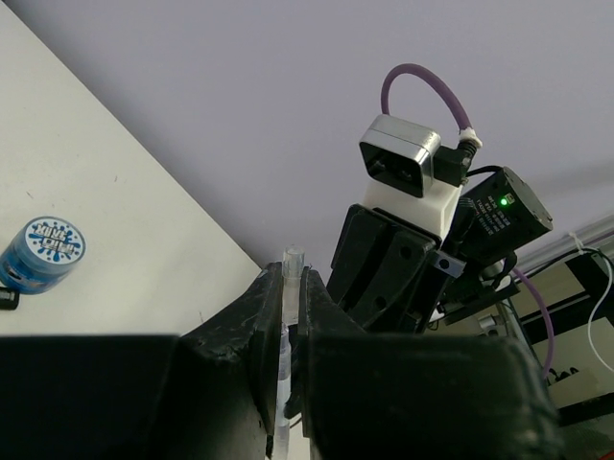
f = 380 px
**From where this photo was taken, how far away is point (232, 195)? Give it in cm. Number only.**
79.7

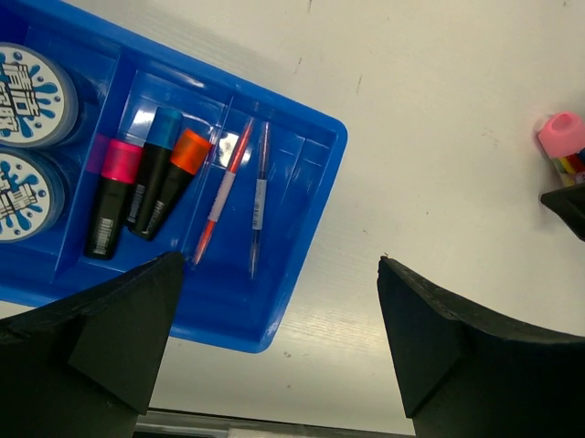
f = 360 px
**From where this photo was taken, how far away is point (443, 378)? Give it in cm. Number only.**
8.3

